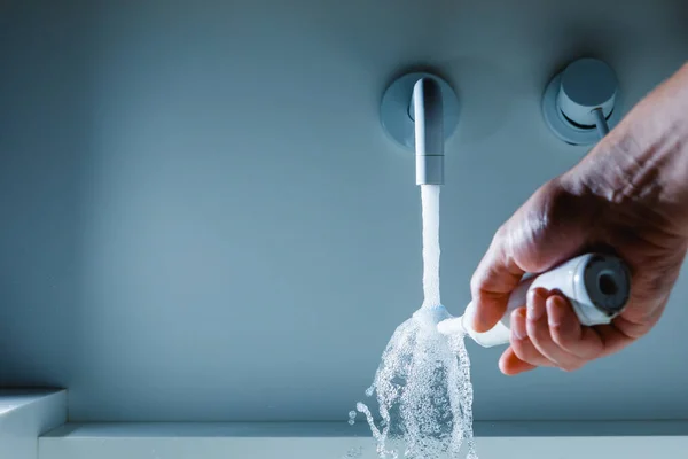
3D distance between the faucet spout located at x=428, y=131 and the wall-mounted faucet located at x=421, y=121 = 10 millimeters
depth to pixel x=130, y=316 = 937 millimeters
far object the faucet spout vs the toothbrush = the faucet spout
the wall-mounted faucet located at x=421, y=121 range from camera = 846 millimeters
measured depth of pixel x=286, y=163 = 935 millimeters
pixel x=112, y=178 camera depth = 939 millimeters
